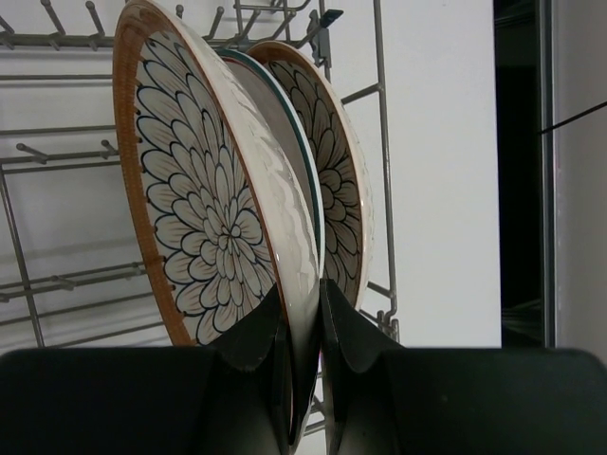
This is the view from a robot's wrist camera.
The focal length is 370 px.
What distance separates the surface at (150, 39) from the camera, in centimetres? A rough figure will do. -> The camera is 16 centimetres from the surface at (150, 39).
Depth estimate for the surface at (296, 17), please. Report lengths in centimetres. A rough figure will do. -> Roughly 36 centimetres from the viewpoint.
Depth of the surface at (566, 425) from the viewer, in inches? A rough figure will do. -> 1 inch or so.
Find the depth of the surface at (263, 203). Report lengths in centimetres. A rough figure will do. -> Roughly 9 centimetres.
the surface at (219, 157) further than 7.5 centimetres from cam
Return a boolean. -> true
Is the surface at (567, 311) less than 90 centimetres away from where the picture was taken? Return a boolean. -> true
